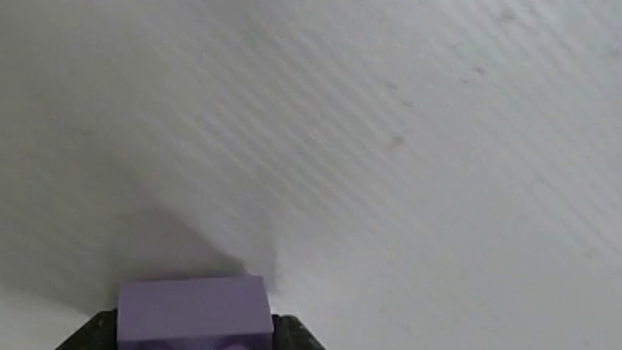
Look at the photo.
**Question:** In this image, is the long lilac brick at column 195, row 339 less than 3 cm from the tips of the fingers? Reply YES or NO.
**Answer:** YES

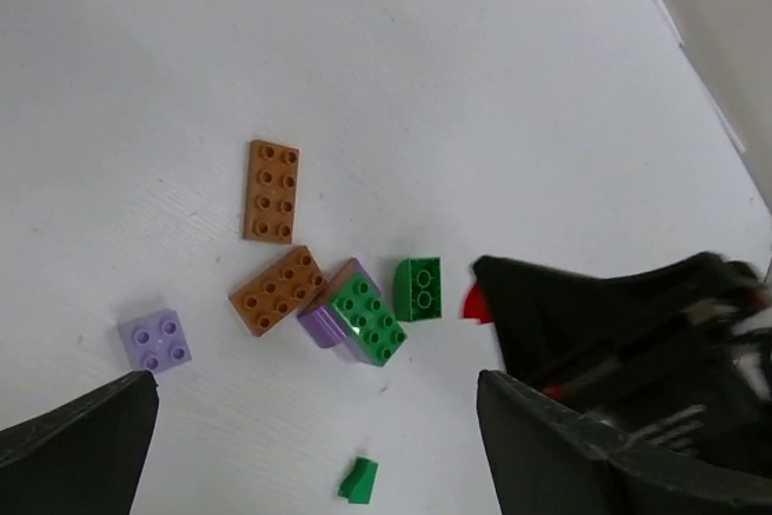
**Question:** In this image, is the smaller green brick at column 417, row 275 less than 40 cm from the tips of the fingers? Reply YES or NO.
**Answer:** YES

